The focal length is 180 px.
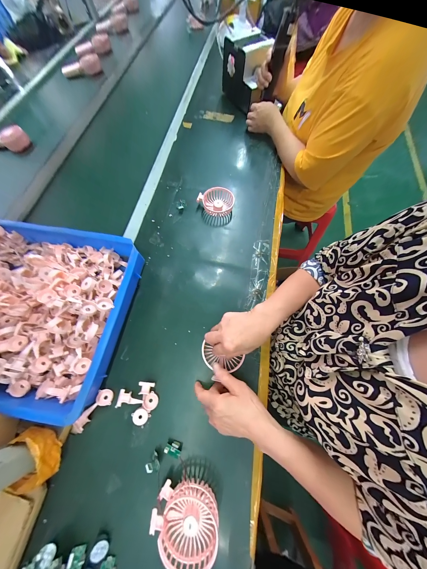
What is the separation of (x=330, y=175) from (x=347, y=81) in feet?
0.639

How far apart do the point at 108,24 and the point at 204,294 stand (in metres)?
1.598

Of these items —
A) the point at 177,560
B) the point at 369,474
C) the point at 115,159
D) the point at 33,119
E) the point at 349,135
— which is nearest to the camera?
the point at 369,474

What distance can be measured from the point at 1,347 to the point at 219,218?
55.3 cm

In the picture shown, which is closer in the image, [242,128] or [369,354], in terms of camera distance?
[369,354]

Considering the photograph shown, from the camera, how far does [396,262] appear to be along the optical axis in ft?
0.706

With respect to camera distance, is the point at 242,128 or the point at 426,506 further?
the point at 242,128

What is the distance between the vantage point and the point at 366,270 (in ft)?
0.816

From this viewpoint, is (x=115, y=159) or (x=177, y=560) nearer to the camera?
(x=177, y=560)

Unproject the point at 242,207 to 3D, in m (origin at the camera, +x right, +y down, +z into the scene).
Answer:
(0.086, -0.231, 0.541)

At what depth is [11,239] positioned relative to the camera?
47.0 cm

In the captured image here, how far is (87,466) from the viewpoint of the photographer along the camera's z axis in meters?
0.327

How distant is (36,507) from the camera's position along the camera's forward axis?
30.5 cm

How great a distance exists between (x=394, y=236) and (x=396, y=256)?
4.3 centimetres

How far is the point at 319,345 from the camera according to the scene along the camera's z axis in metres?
0.269

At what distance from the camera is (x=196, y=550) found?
0.929 feet

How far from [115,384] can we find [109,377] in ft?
0.066

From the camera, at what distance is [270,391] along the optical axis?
45.3cm

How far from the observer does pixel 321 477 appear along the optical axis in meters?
0.259

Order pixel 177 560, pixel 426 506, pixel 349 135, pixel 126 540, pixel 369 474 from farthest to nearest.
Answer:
pixel 349 135
pixel 126 540
pixel 177 560
pixel 369 474
pixel 426 506

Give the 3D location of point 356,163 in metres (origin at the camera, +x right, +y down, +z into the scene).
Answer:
(0.440, -0.371, 0.553)

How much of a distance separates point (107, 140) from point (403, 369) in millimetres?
1947

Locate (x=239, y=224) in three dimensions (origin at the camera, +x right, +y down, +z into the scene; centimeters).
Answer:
(7.4, -17.0, 51.4)
